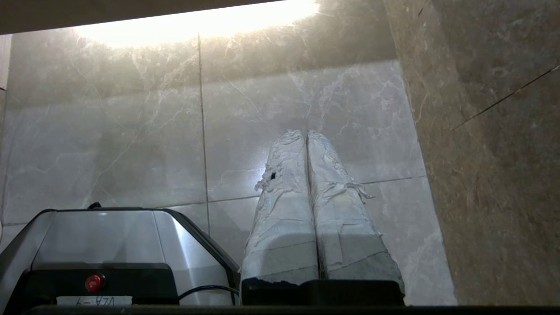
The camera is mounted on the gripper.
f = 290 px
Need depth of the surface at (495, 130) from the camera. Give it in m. The camera is 0.507 m from the surface at (495, 130).
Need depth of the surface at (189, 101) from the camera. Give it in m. The camera is 0.826 m from the surface at (189, 101).
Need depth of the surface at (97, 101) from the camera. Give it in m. The camera is 0.831 m from the surface at (97, 101).
